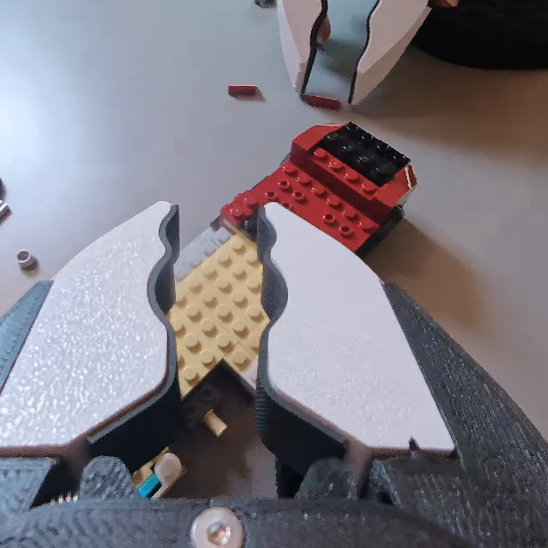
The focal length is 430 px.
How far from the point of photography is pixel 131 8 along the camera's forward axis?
0.876 feet

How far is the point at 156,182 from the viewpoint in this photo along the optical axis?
0.207m

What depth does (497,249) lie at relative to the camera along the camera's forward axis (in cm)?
21.3

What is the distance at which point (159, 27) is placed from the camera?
0.854 feet

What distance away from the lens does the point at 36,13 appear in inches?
10.03

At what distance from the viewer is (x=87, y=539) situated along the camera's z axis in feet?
0.163

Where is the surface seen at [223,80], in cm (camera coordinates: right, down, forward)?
(-3.2, -11.5, 24.5)

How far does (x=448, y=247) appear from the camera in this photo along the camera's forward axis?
8.29 inches

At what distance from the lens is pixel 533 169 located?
9.38 inches

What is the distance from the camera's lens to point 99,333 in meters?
0.079
